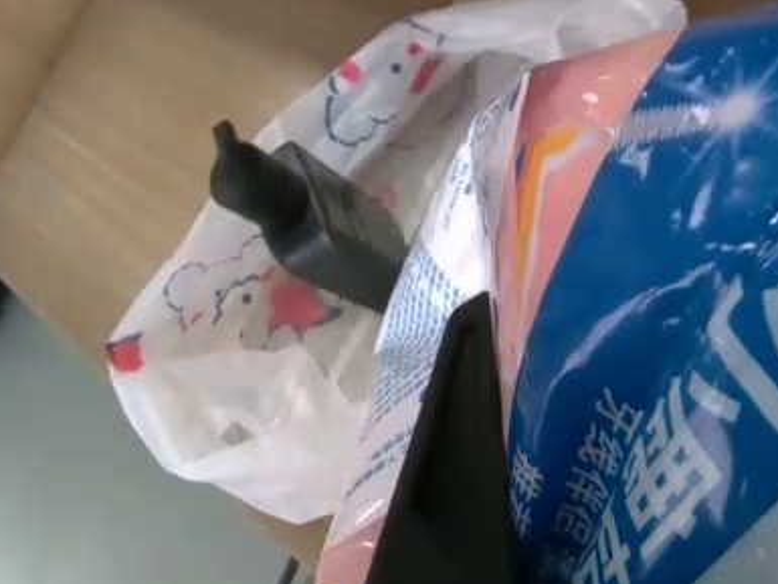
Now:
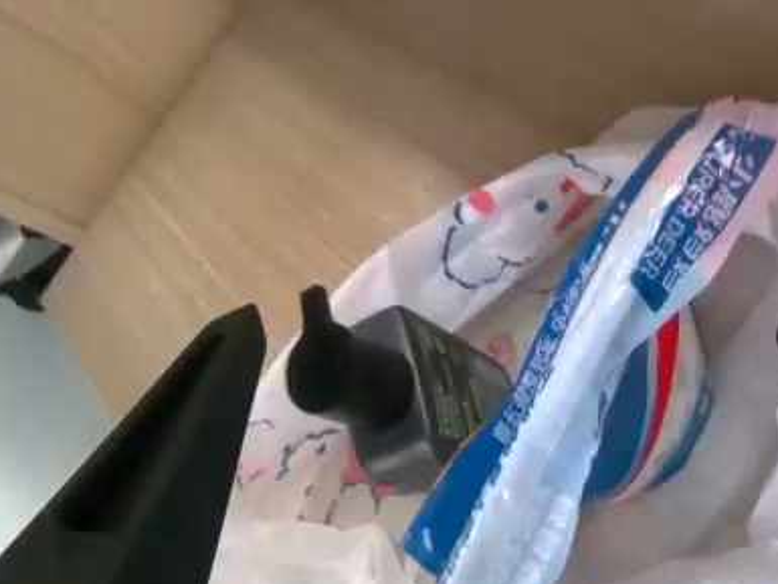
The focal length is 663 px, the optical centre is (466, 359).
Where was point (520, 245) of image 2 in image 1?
[386, 105]
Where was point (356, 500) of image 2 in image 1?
[282, 337]
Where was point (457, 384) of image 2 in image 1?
[344, 202]
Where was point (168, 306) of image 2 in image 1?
[91, 220]
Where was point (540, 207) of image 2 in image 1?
[395, 68]
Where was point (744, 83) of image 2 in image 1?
out of view
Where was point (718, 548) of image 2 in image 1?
hidden
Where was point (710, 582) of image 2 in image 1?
hidden
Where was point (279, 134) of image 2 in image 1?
[171, 56]
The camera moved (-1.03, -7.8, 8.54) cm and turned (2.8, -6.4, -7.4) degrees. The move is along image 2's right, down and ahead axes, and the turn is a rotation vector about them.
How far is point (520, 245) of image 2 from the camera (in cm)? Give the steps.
Same point in image 1: (386, 105)
Lens distortion: small
Without the rotation = (386, 105) rotated by (-2.8, 6.4, 7.4) degrees = (492, 139)
Parallax in y = 139 − 245 = -106 px
Pixels from centre = 139 − 359 = -220 px
Depth = (focal length × move down − pixels from centre × move ahead) / parallax = (663 × (-7.8) − (-220) × 8.54) / (-106) = (-5171.4 − (-1878.8)) / (-106) = -3292.6 / (-106) = 31.1 cm
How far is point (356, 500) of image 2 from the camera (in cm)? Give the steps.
Same point in image 1: (282, 337)
Lens distortion: small
Without the rotation = (282, 337) rotated by (-2.8, 6.4, 7.4) degrees = (362, 351)
Parallax in y = 351 − 500 = -149 px
Pixels from centre = 351 − 359 = -8 px
Depth = (focal length × move down − pixels from centre × move ahead) / parallax = (663 × (-7.8) − (-8) × 8.54) / (-149) = (-5171.4 − (-68.32)) / (-149) = -5103.08 / (-149) = 34.2 cm
